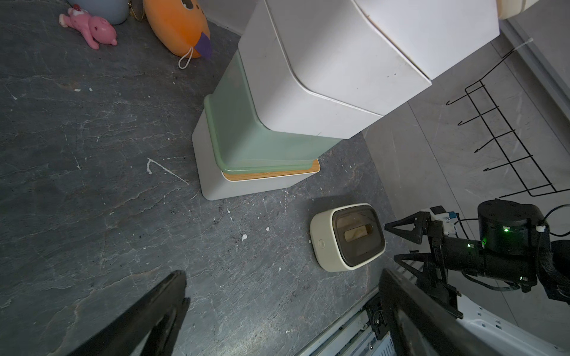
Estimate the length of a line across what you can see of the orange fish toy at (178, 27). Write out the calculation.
Real size ≈ 9.2 cm
Endpoints: (157, 37), (204, 15)
Apparent size = √((204 - 157)² + (37 - 15)²) = 52 px
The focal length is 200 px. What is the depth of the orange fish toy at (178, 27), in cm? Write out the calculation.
Distance from the camera = focal length · real size / apparent size = 200 · 9.2 / 52 = 35.4 cm
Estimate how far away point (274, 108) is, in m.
0.191
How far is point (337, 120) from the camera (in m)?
0.239
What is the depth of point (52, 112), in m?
0.259
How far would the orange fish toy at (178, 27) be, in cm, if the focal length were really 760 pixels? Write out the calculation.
Distance from the camera = focal length · real size / apparent size = 760 · 9.2 / 52 = 134.5 cm
